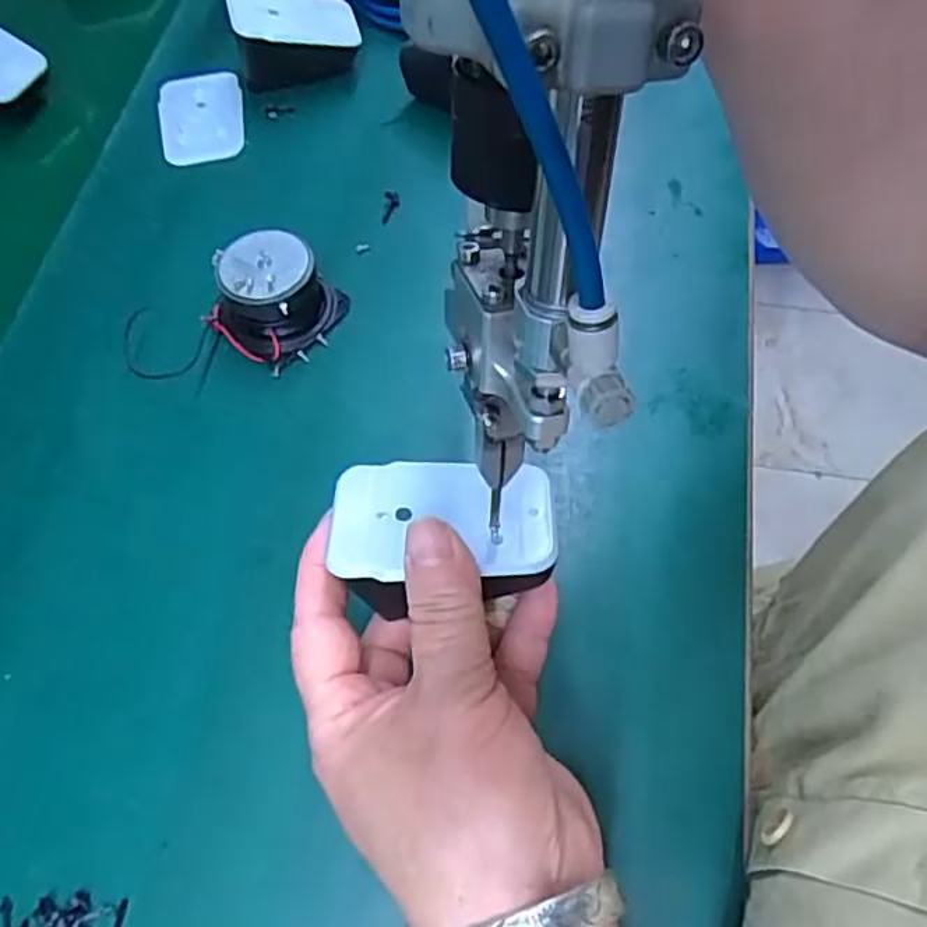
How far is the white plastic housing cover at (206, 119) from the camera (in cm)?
46.0
